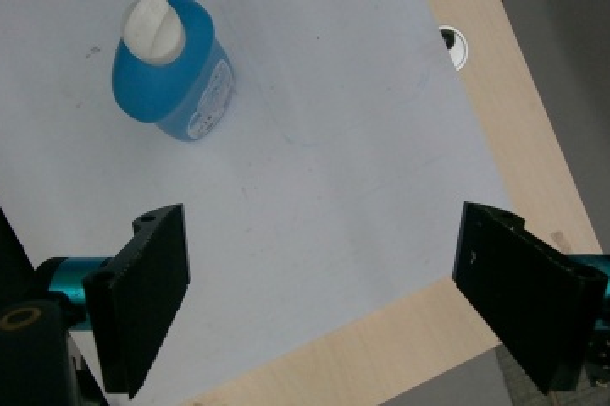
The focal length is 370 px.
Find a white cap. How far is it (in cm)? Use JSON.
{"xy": [155, 34], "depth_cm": 19.5}
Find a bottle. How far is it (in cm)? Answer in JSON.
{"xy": [171, 63], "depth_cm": 21.7}
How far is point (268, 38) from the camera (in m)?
0.386
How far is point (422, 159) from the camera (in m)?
0.404
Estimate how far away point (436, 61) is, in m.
0.397
